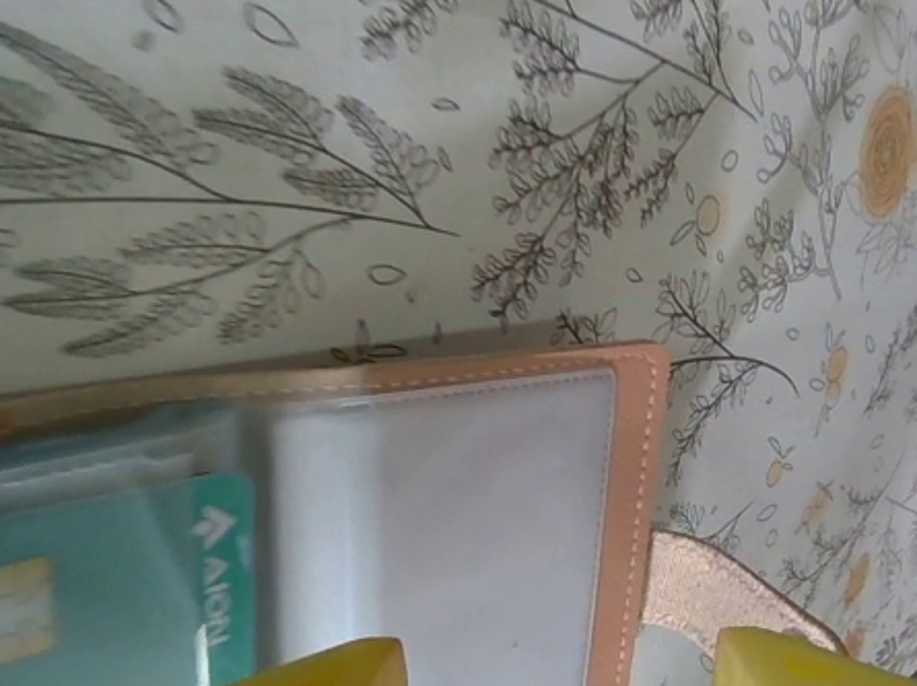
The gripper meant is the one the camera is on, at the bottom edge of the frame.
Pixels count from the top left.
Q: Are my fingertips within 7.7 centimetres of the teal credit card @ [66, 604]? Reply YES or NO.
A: YES
